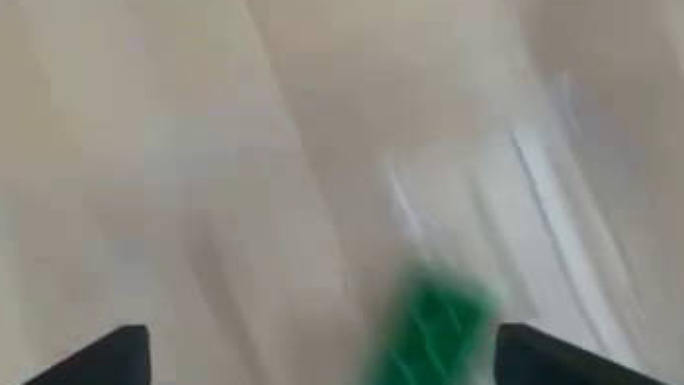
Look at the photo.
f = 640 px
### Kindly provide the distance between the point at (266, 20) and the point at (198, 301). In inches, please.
4.9 in or so.

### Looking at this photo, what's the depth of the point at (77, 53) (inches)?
Estimated at 11.3 in.

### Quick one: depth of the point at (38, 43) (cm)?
That's 29.0 cm.

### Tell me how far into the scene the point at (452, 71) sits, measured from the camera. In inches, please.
About 10.4 in.

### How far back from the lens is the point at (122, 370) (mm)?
Looks like 83 mm.

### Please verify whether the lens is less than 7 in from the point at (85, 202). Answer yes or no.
No

